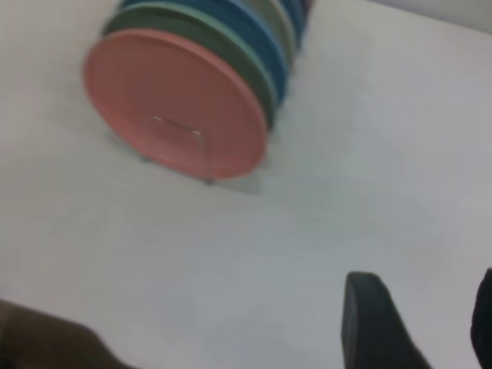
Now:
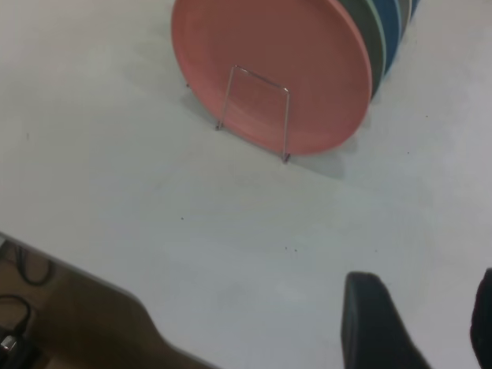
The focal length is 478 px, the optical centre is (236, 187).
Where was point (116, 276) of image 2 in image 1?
[67, 314]
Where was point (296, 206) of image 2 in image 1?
[222, 225]
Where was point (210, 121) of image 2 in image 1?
[135, 154]
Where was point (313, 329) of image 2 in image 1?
[245, 333]
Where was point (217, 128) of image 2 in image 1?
[141, 160]
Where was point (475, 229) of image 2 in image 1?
[374, 223]
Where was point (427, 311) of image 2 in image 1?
[338, 301]
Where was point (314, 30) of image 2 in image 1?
[210, 84]
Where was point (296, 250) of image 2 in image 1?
[224, 265]
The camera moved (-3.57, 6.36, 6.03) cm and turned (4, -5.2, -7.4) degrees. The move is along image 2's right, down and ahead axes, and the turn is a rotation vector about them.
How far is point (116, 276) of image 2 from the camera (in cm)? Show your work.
In image 1: (67, 314)
Lens distortion: small
Corrected for the turn = (67, 314) rotated by (-4, 5.2, 7.4) degrees = (95, 326)
Disparity in y = 326 − 276 = 50 px
Pixels from centre = 326 − 187 = 139 px
Depth = (focal length × move down − pixels from centre × move ahead) / disparity = (478 × 6.36 − 139 × 6.03) / 50 = (3040.08 − 838.17) / 50 = 2201.91 / 50 = 44.0 cm
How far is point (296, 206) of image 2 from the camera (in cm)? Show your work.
In image 1: (222, 225)
Lens distortion: small
Corrected for the turn = (222, 225) rotated by (-4, 5.2, 7.4) degrees = (258, 259)
Disparity in y = 259 − 206 = 53 px
Pixels from centre = 259 − 187 = 72 px
Depth = (focal length × move down − pixels from centre × move ahead) / disparity = (478 × 6.36 − 72 × 6.03) / 53 = (3040.08 − 434.16) / 53 = 2605.92 / 53 = 49.2 cm
